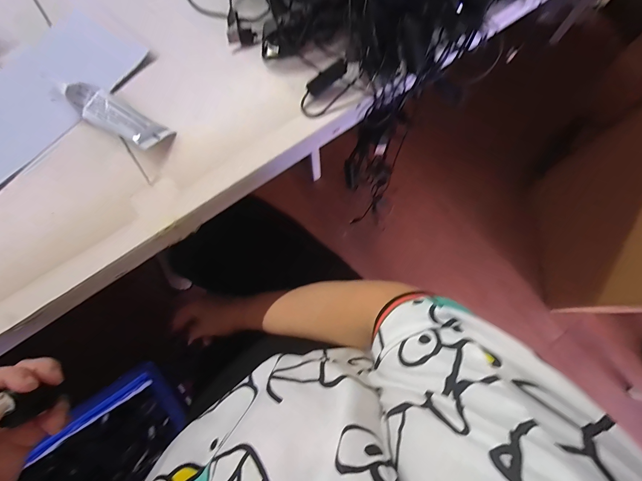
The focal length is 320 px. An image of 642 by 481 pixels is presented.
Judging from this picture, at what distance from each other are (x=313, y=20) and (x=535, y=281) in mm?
1043

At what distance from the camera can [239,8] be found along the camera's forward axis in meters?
0.354

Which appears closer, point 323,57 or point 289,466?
point 289,466

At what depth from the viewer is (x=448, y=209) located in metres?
1.085

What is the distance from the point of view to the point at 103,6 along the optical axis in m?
0.472

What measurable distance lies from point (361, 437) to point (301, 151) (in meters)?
0.262

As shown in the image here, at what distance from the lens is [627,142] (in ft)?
2.593

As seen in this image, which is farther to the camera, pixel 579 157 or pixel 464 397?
pixel 579 157

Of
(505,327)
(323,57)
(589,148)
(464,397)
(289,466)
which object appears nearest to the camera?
(464,397)

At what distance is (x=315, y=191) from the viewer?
1.123m

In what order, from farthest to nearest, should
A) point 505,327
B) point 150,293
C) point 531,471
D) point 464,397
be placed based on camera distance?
point 505,327 → point 150,293 → point 464,397 → point 531,471

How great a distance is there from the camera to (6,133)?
1.400ft

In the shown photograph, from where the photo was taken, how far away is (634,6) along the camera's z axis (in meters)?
1.166

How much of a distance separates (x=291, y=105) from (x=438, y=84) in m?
0.161

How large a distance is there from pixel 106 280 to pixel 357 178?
33.2 cm

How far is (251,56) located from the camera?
0.346 m

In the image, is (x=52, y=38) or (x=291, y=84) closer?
(x=291, y=84)

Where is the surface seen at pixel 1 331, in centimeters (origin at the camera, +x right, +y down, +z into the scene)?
(-28.0, 7.9, 27.6)

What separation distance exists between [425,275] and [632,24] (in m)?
1.240

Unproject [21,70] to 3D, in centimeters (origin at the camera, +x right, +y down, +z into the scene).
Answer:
(-35.1, -19.9, 37.6)

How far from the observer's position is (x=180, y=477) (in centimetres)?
23.2

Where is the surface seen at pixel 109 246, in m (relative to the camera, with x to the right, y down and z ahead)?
(-0.195, 0.006, 0.292)

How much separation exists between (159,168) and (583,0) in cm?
153.7
